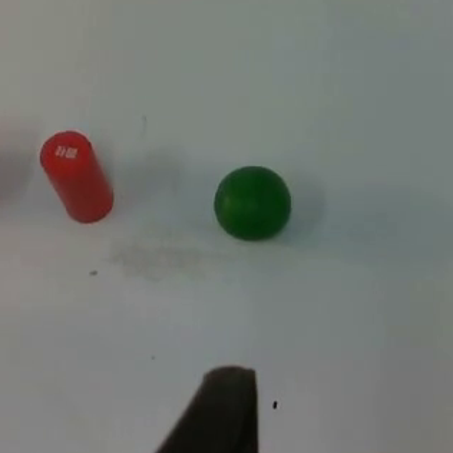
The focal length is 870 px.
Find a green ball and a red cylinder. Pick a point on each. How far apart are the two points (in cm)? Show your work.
Green ball: pixel (253, 204), depth: about 49.2 cm
Red cylinder: pixel (70, 165), depth: about 47.8 cm
Offset in the image plane: about 10.1 cm
Depth offset = 49.2 - 47.8 = 1.4 cm
Straight-line distance = sqrt(offset in the image plane^2 + depth offset^2) = sqrt(10.1^2 + 1.4^2) = 10.2 cm
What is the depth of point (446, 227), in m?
0.522
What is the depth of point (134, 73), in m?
0.584
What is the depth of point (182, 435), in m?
0.095
